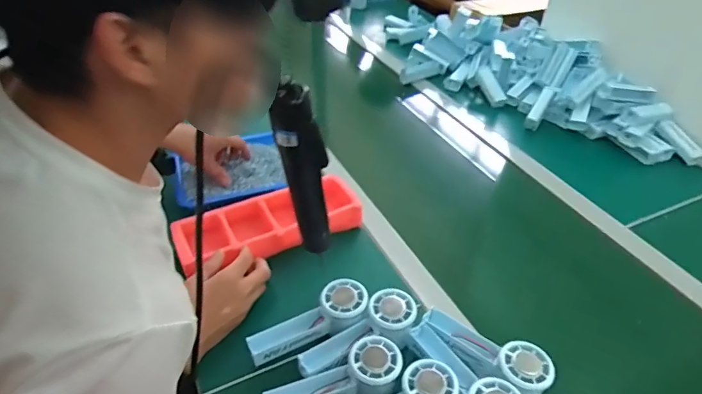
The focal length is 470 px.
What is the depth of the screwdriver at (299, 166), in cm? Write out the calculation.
Edges: (281, 81), (327, 248)
Real size across the line of sight ≈ 17.1 cm
Apparent size = √((327 - 281)² + (248 - 81)²) = 173 px
Depth = focal length × real size / apparent size = 470 × 17.1 / 173 = 46.5 cm
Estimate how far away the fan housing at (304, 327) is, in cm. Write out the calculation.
Edges: (249, 349), (366, 290)
Real size across the line of sight ≈ 15.8 cm
Apparent size = √((366 - 249)² + (349 - 290)²) = 131 px
Depth = focal length × real size / apparent size = 470 × 15.8 / 131 = 56.7 cm
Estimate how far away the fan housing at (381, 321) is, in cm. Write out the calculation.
Edges: (304, 377), (407, 293)
Real size across the line of sight ≈ 15.8 cm
Apparent size = √((407 - 304)² + (377 - 293)²) = 133 px
Depth = focal length × real size / apparent size = 470 × 15.8 / 133 = 55.8 cm
